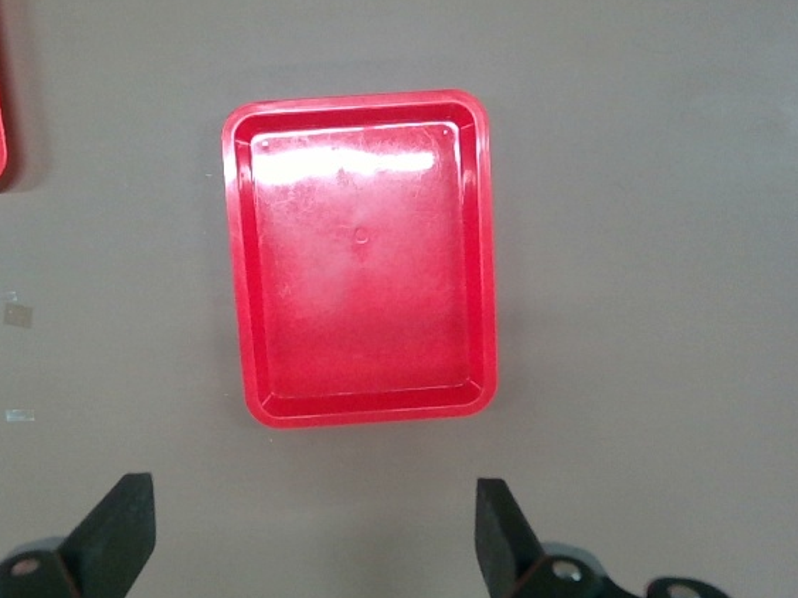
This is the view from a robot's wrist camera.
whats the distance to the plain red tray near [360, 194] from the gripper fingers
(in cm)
That's about 44.3 cm.
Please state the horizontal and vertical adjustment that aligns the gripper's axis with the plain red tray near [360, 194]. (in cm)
You'd move 1.9 cm right and 11.1 cm up.
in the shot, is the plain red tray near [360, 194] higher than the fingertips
Yes.
